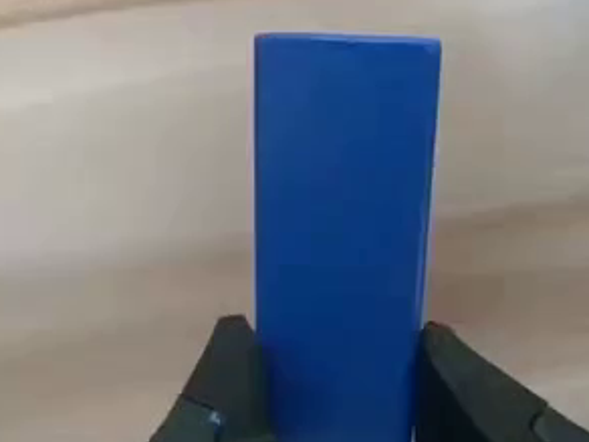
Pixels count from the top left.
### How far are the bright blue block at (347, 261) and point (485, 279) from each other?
54 mm.

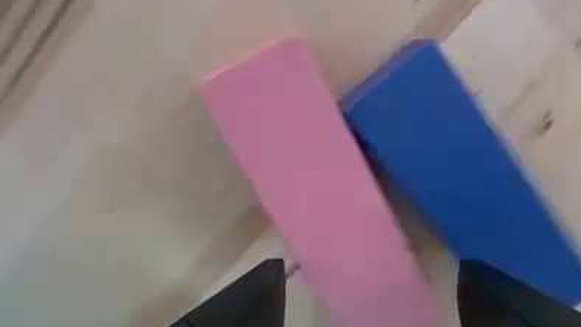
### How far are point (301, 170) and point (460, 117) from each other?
35 mm.

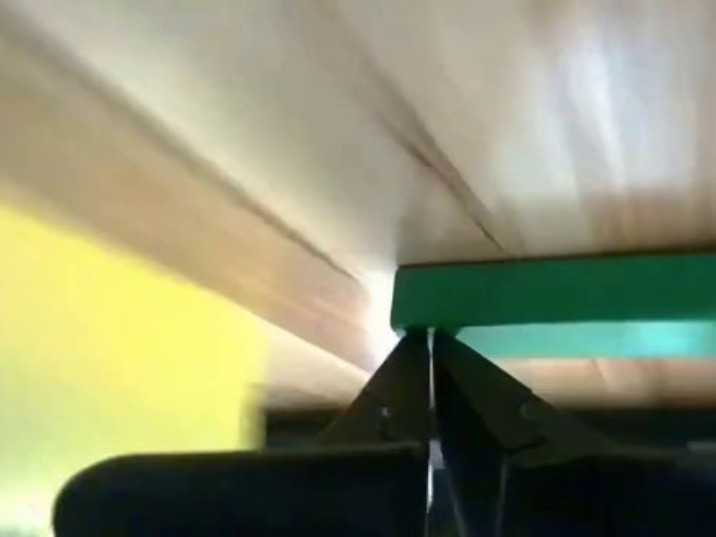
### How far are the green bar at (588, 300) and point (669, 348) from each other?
23 mm.

